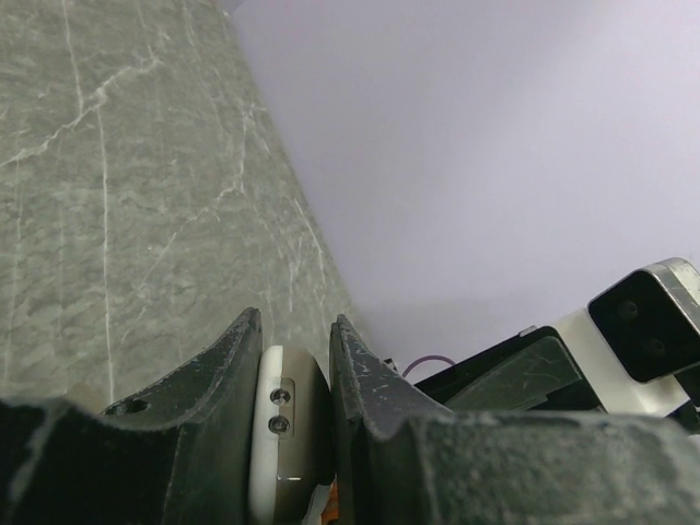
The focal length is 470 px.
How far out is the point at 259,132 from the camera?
774 millimetres

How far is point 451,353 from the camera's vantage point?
2.579 ft

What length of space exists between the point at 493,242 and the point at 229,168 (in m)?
0.412

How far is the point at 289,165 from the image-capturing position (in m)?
0.821

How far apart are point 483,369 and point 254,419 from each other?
141 mm

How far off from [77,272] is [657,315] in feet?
1.301

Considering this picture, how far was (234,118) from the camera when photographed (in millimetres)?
719

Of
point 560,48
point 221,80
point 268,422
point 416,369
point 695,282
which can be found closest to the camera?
point 268,422

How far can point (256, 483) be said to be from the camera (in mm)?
101

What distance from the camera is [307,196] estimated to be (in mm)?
855

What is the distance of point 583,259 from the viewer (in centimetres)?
69.9

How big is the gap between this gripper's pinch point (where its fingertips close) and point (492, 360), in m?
0.113

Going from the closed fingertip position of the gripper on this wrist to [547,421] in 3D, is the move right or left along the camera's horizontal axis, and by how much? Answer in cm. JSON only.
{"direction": "right", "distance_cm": 3.0}

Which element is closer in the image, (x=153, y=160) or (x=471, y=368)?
(x=471, y=368)

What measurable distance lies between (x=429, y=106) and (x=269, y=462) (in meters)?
0.734

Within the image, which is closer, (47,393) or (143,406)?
(143,406)

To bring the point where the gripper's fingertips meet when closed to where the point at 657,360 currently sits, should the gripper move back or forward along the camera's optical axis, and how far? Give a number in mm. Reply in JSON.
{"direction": "forward", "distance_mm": 55}

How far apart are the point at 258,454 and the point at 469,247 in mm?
689

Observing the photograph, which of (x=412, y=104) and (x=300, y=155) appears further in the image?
(x=300, y=155)

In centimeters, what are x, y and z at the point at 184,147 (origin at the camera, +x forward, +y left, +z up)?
(57.9, 20.8, 14.5)

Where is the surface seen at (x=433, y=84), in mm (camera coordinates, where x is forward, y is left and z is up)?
(754, -130, 280)

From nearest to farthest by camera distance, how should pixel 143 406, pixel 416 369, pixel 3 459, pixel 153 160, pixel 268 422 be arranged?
pixel 3 459 < pixel 143 406 < pixel 268 422 < pixel 153 160 < pixel 416 369

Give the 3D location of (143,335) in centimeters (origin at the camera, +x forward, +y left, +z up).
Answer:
(41.3, 18.6, -6.6)

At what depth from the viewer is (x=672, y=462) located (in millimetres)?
34

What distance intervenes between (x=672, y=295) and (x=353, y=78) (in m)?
0.702

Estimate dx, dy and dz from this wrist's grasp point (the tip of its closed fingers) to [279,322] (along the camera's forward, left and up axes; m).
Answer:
(0.454, 0.075, -0.058)

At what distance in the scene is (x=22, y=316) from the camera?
12.85 inches
